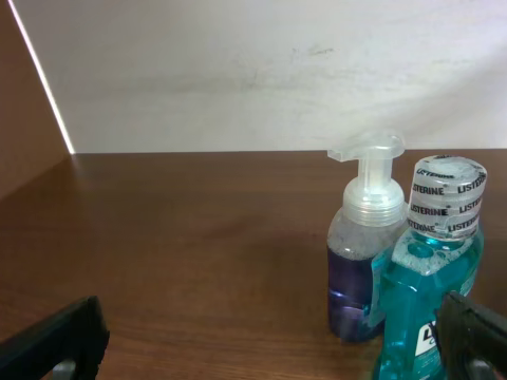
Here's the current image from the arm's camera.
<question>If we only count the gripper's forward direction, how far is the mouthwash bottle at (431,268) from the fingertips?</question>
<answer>roughly 59 mm</answer>
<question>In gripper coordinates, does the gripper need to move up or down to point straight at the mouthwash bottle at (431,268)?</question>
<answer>down</answer>
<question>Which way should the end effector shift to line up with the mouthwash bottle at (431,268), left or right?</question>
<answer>right</answer>
